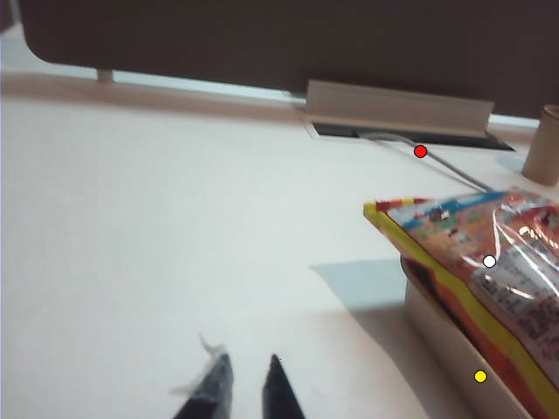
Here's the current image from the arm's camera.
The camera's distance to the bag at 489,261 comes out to 23.5 centimeters.
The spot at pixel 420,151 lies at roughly 62.3 centimeters from the camera.
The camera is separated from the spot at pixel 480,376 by 22.9 centimeters.
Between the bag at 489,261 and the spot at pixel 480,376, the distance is 6.6 centimeters.
